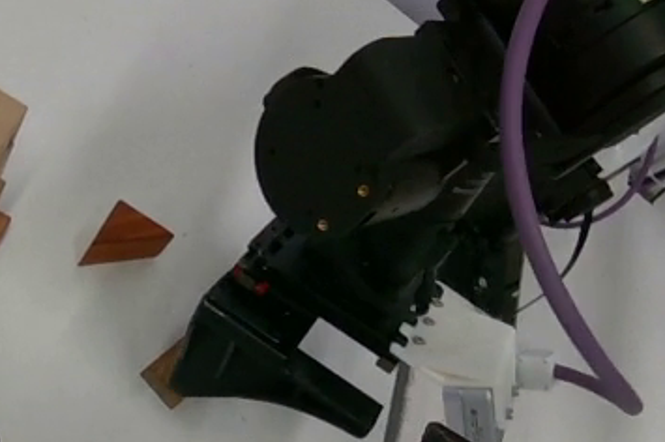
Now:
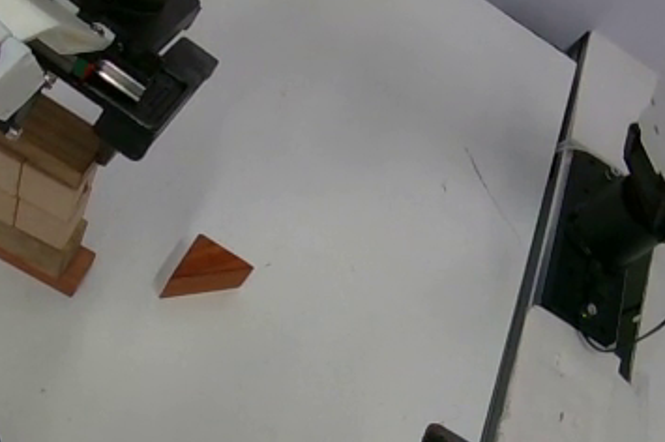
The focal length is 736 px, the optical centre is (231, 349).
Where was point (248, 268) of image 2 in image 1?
[168, 236]
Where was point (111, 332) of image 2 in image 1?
[29, 300]
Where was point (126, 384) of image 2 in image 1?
[48, 354]
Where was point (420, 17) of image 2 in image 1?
[316, 1]
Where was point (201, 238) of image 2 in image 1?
[121, 204]
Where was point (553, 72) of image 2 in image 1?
hidden
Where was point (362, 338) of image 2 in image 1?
hidden
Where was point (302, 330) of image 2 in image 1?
hidden
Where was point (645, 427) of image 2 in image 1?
[528, 392]
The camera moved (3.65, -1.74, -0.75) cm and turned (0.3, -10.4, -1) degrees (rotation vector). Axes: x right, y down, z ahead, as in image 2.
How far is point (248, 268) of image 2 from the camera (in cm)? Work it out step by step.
Same point in image 1: (168, 236)
Lens distortion: small
Corrected for the turn = (168, 236) rotated by (-0.3, 10.4, 1) degrees = (304, 240)
Disparity in x = 304 - 248 = 56 px
Pixels from centre = 304 - 231 = 73 px
Depth = (focal length · move right - pixels from centre · move ahead) / disparity = (736 · 3.65 - 73 · (-0.75)) / 56 = (2686.4 - (-54.75)) / 56 = 2741.15 / 56 = 48.9 cm
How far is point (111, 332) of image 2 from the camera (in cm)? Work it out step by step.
Same point in image 1: (29, 300)
Lens distortion: small
Corrected for the turn = (29, 300) rotated by (-0.3, 10.4, 1) degrees = (168, 303)
Disparity in x = 168 - 111 = 57 px
Pixels from centre = 168 - 231 = -63 px
Depth = (focal length · move right - pixels from centre · move ahead) / disparity = (736 · 3.65 - (-63) · (-0.75)) / 57 = (2686.4 - 47.25) / 57 = 2639.15 / 57 = 46.3 cm
